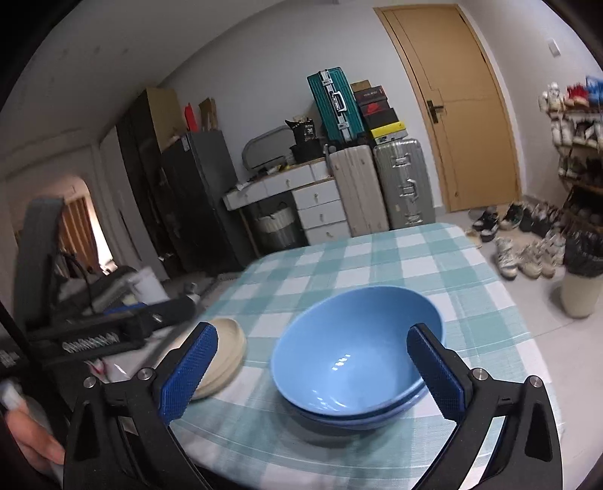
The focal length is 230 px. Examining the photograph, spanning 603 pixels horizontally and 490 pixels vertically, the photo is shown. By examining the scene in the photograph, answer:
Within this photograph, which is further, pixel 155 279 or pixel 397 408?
pixel 155 279

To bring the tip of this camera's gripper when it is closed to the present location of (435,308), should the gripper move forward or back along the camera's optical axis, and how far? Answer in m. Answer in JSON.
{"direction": "forward", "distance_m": 0.065}

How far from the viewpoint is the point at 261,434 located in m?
0.225

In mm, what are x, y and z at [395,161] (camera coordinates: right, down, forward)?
(562, -663, 1366)

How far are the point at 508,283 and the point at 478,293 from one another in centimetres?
83.3

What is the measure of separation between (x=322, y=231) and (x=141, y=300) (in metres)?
1.348

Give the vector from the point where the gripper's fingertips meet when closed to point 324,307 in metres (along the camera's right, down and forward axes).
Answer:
(0.015, 0.021, 0.155)

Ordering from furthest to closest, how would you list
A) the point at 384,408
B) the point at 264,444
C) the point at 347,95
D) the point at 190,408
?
1. the point at 347,95
2. the point at 190,408
3. the point at 264,444
4. the point at 384,408

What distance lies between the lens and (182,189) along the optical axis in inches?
74.27

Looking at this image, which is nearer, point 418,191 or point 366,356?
point 366,356

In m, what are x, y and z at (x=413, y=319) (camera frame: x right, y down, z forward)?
(0.115, 0.066, 0.237)

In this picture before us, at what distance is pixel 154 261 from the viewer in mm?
2489

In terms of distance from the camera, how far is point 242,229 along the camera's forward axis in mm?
2172

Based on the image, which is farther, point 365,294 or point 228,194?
point 228,194

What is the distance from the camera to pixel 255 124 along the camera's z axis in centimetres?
192.3

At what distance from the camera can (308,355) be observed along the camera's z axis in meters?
0.262

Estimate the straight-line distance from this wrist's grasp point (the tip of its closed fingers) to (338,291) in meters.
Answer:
0.361

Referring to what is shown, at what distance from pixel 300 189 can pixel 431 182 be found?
3.829 ft

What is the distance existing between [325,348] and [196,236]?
7.182ft

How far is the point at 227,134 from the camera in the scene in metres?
2.027

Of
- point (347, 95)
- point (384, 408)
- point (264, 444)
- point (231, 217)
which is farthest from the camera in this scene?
point (231, 217)

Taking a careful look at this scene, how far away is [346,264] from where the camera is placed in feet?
1.907

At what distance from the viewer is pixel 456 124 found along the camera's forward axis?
1457 millimetres

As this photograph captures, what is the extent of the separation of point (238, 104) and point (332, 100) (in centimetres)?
111.5

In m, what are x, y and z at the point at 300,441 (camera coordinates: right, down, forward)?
(-0.012, 0.207, 0.207)

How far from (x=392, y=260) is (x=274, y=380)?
1.384 ft

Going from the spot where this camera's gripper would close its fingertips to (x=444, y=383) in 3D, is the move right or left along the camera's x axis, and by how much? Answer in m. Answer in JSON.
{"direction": "right", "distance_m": 0.048}
